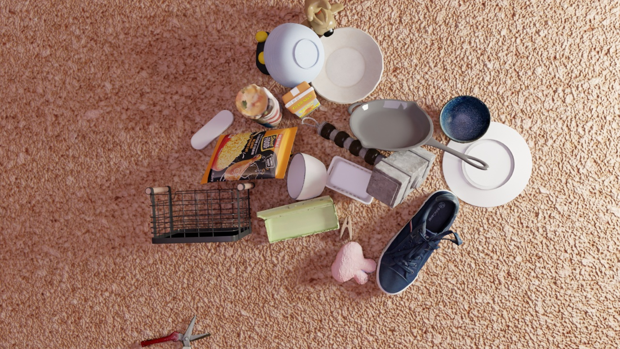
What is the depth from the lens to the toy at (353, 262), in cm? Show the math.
Edges: (360, 244), (335, 279)
Actual span parallel to the image plane ≈ 10.6 cm
Span in pixels = √((360 − 335)² + (279 − 244)²) = 43 px
Focal length ≈ 440 px
Distance = focal length × actual span / span in pixels = 440 × 10.6 / 43 = 108.5 cm
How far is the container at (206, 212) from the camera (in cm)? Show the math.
Edges: (151, 217), (250, 212)
Actual span parallel to the image plane ≈ 24.3 cm
Span in pixels = √((250 − 151)² + (217 − 212)²) = 99 px
Distance = focal length × actual span / span in pixels = 440 × 24.3 / 99 = 108.0 cm
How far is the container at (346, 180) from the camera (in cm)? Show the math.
Edges: (327, 177), (373, 198)
Actual span parallel to the image plane ≈ 12.5 cm
Span in pixels = √((373 − 327)² + (198 − 177)²) = 51 px
Distance = focal length × actual span / span in pixels = 440 × 12.5 / 51 = 107.8 cm
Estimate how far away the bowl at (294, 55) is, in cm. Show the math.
Edges: (292, 23), (292, 87)
Actual span parallel to the image plane ≈ 14.9 cm
Span in pixels = 87 − 23 = 64 px
Distance = focal length × actual span / span in pixels = 440 × 14.9 / 64 = 102.4 cm
